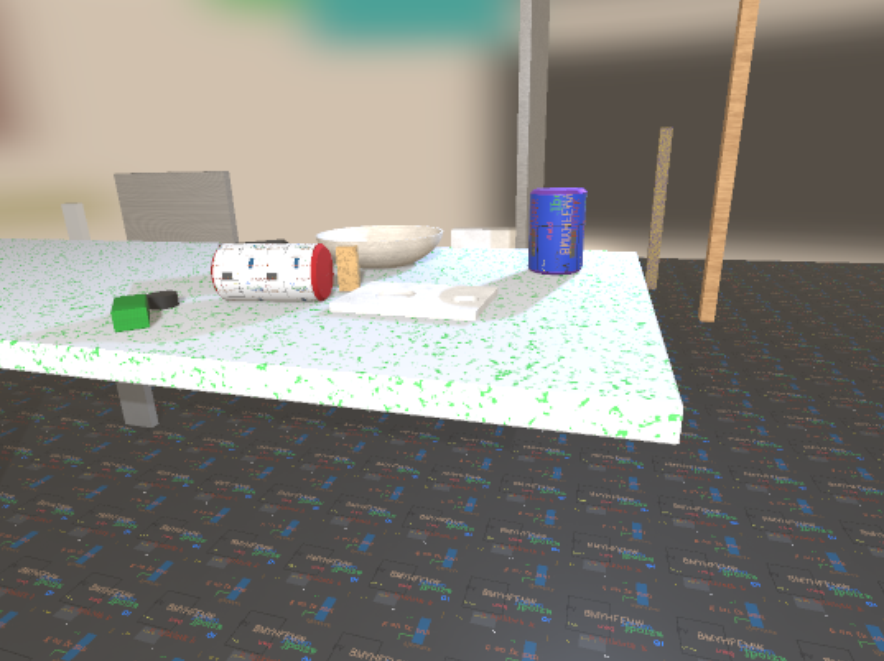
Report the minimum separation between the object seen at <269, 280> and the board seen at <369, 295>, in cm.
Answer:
2.1
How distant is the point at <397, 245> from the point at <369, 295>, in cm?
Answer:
15.7
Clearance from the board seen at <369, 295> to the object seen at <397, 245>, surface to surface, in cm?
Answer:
7.9
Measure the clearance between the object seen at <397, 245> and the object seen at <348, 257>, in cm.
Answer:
7.3
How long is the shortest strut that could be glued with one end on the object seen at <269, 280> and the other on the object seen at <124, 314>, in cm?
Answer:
6.8
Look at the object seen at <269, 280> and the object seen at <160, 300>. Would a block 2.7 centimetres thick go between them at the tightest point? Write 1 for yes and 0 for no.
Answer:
1
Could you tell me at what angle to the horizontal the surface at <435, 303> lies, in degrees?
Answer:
2
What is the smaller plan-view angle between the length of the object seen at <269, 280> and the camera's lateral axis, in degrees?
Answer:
8
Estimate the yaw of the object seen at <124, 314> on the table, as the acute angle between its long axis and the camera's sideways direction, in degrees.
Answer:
62
